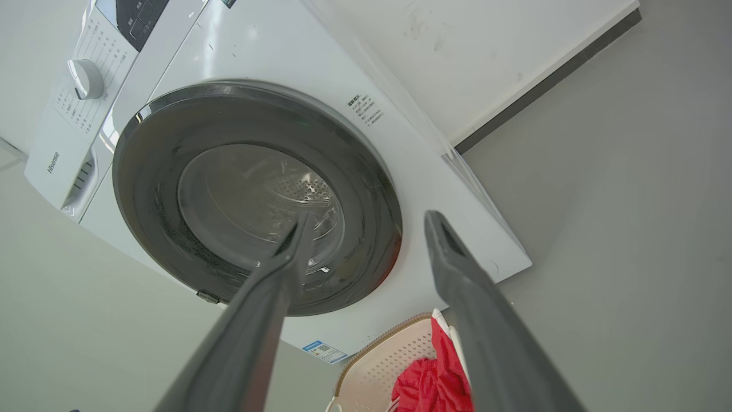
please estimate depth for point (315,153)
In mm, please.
Approx. 405 mm.
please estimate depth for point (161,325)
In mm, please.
Approx. 1107 mm.
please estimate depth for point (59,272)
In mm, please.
Approx. 996 mm.
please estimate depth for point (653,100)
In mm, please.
Approx. 634 mm.
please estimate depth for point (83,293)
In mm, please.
Approx. 1053 mm.
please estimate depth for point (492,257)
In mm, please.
Approx. 569 mm.
